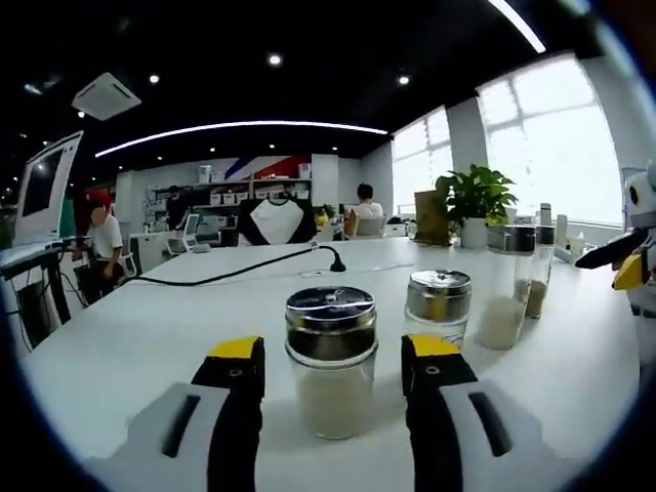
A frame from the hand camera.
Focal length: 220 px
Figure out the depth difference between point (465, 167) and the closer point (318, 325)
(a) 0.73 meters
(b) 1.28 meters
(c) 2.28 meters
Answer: c
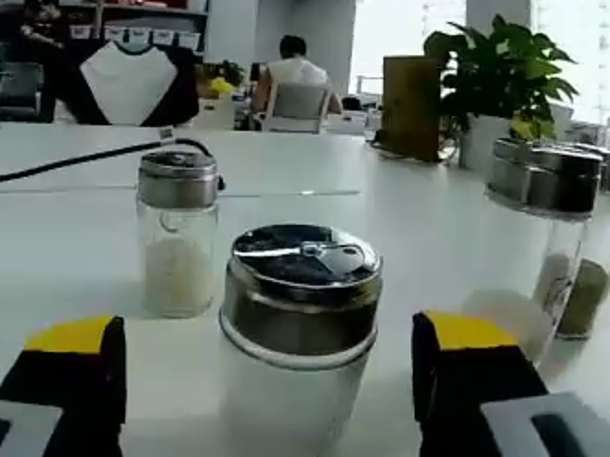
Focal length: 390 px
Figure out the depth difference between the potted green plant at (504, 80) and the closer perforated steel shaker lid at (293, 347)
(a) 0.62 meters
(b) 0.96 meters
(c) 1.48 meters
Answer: a
